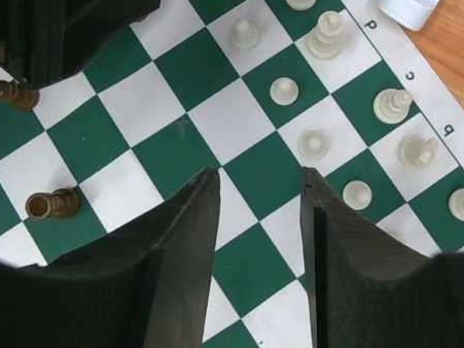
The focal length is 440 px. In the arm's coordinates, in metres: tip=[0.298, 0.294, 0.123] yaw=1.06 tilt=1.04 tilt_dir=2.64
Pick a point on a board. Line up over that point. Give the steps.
Board: at (164, 112)
Where the gripper would land: (268, 187)
Error right in the image: about -0.060 m
Error up in the image: about 0.042 m
Image right, in the arm's axes = (cos(yaw), sin(yaw)) = (cos(1.06), sin(1.06)) = (0.489, 0.872)
Image up, in the arm's axes = (-sin(yaw), cos(yaw)) = (-0.872, 0.489)
Move = error right * image right + error up * image up = -0.060 * (0.489, 0.872) + 0.042 * (-0.872, 0.489) = (-0.066, -0.032) m
Goal = tip + move = (0.298, 0.294) + (-0.066, -0.032) = (0.232, 0.262) m
Distance to move = sqrt((-0.066)^2 + (-0.032)^2) = 0.073 m
Lined up to begin with (within 0.02 m)? 0.073 >= 0.02, so no
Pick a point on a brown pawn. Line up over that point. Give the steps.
Brown pawn: at (3, 90)
Where the gripper would land: (268, 187)
Error right in the image: about -0.139 m
Error up in the image: about 0.049 m
Image right, in the arm's axes = (cos(yaw), sin(yaw)) = (cos(1.06), sin(1.06)) = (0.489, 0.872)
Image up, in the arm's axes = (-sin(yaw), cos(yaw)) = (-0.872, 0.489)
Move = error right * image right + error up * image up = -0.139 * (0.489, 0.872) + 0.049 * (-0.872, 0.489) = (-0.111, -0.097) m
Goal = tip + move = (0.298, 0.294) + (-0.111, -0.097) = (0.187, 0.197) m
Distance to move = sqrt((-0.111)^2 + (-0.097)^2) = 0.147 m
Lined up to begin with (within 0.02 m)? 0.147 >= 0.02, so no
